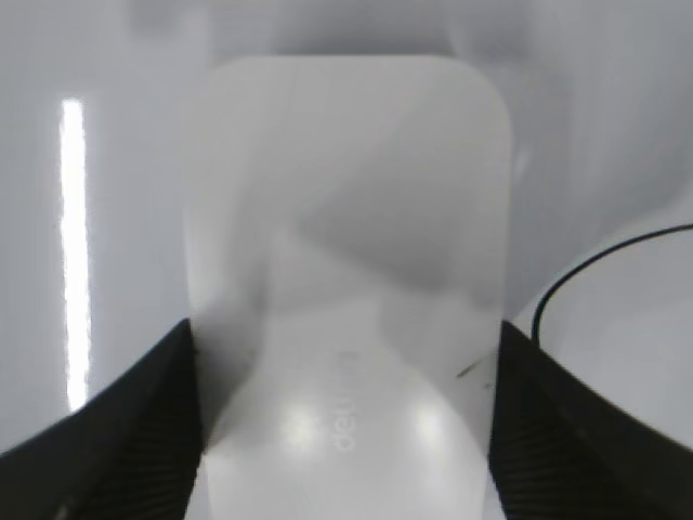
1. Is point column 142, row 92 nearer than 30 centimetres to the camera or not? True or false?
true
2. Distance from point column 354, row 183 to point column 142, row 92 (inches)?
Estimated: 2.2 inches.
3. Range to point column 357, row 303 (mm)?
Maybe 101 millimetres.
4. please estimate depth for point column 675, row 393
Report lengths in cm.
I'd say 13.3 centimetres.
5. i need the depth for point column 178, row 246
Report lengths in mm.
About 131 millimetres.
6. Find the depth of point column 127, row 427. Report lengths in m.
Looks like 0.076 metres.
